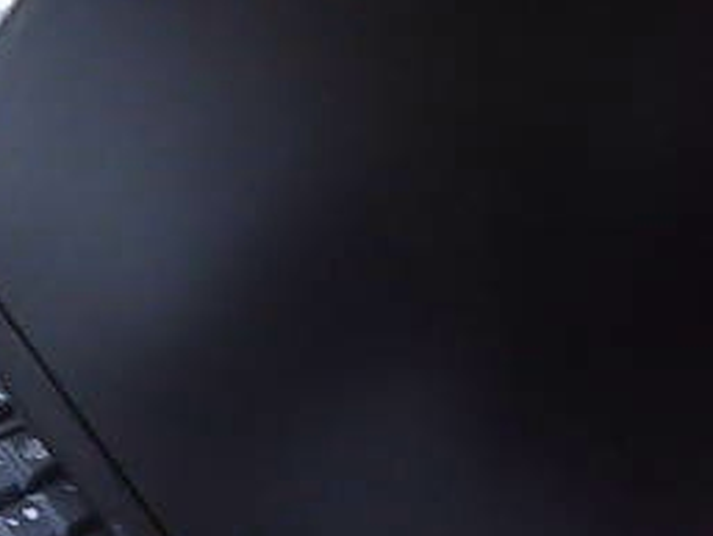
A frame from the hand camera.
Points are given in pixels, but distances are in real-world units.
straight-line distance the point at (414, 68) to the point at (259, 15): 3.7 cm
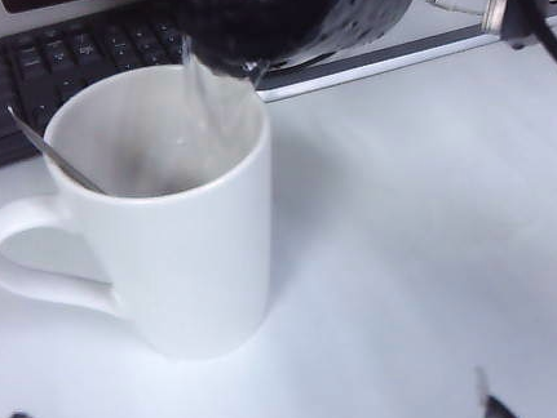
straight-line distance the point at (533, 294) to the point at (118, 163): 22.4 cm
